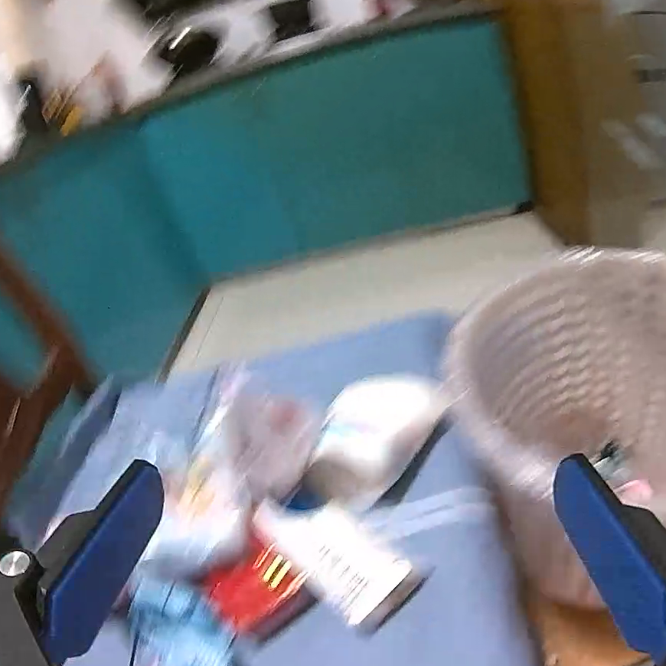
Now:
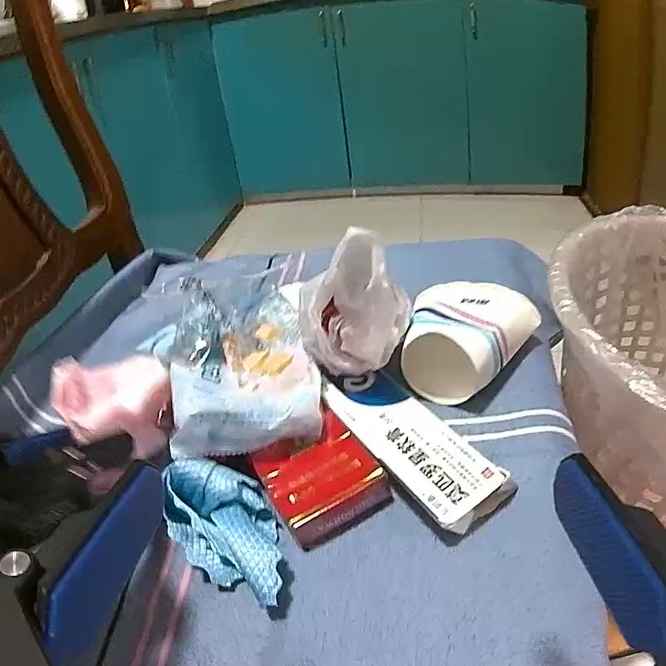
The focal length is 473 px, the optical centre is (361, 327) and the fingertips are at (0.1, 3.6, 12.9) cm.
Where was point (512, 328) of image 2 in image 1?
[413, 424]
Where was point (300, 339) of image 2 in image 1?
[225, 469]
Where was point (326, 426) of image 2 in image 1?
[256, 543]
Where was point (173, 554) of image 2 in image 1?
[156, 664]
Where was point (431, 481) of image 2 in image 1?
[345, 581]
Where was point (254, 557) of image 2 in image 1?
[211, 660]
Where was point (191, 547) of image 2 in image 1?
[167, 657]
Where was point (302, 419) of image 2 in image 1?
[227, 547]
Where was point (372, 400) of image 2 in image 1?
[296, 510]
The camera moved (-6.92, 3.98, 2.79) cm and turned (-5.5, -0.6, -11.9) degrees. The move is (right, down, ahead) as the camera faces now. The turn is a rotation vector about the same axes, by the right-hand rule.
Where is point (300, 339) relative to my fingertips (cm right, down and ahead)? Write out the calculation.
In image 1: (225, 469)
Lens distortion: too large to triangulate
Depth ~ 28.2 cm
Right of the camera = (x - centre x) * depth / focal length = (300 - 361) * 28.2 / 473 = -3.6 cm
Down from the camera = (y - centre y) * depth / focal length = (339 - 327) * 28.2 / 473 = 0.7 cm
From the fingertips = (right, down, depth) - fingertips = (-3.6, 0.7, 28.2) - (0.1, 3.6, 12.9) = (-3.7, -2.9, 15.3) cm
If I closed now, would that point be between the fingertips? no
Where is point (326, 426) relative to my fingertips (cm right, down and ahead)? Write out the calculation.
In image 1: (256, 543)
Lens distortion: too large to triangulate
Depth ~ 26.2 cm
Right of the camera = (x - centre x) * depth / focal length = (326 - 361) * 26.2 / 473 = -1.9 cm
Down from the camera = (y - centre y) * depth / focal length = (426 - 327) * 26.2 / 473 = 5.5 cm
From the fingertips = (right, down, depth) - fingertips = (-1.9, 5.5, 26.2) - (0.1, 3.6, 12.9) = (-2.0, 1.9, 13.3) cm
If I closed now, would that point be between the fingertips? no
